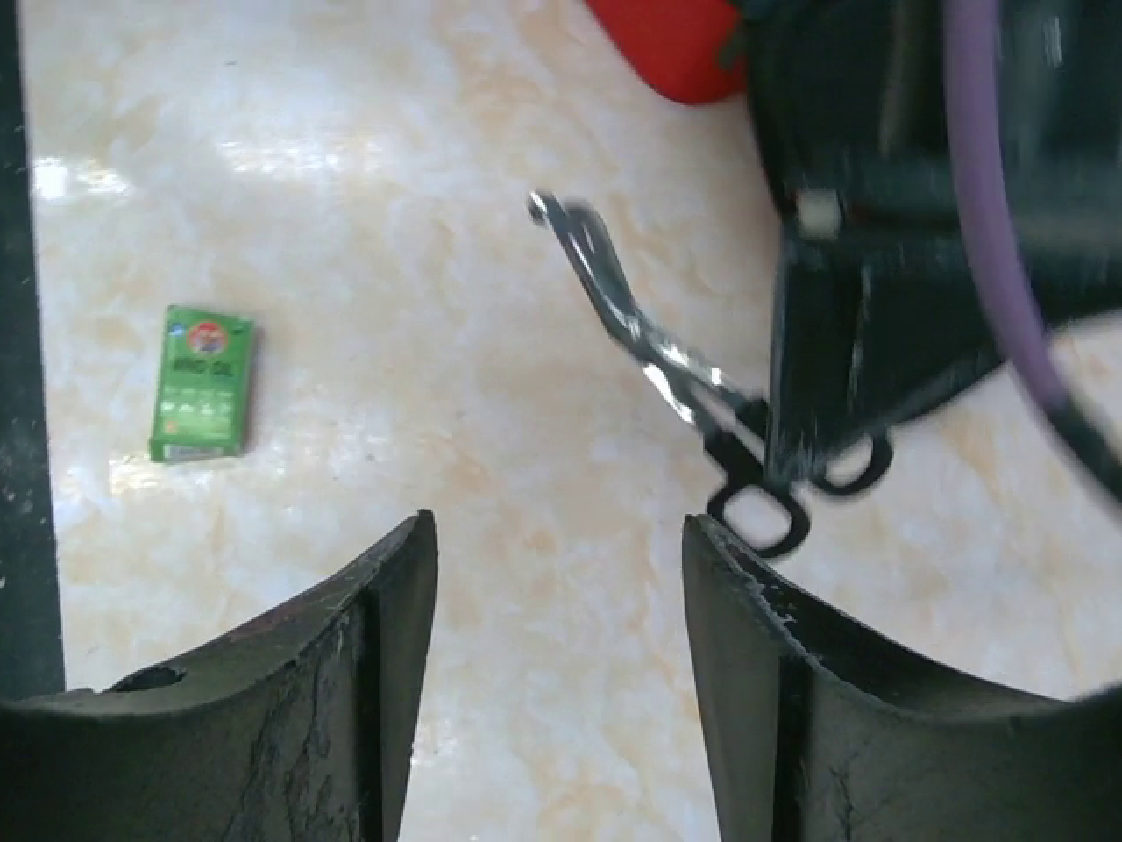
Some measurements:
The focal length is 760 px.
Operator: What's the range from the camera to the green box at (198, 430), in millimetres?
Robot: Approximately 320 millimetres.
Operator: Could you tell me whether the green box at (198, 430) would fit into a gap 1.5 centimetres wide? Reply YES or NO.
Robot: NO.
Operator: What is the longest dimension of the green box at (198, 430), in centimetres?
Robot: Around 6.4 centimetres long.
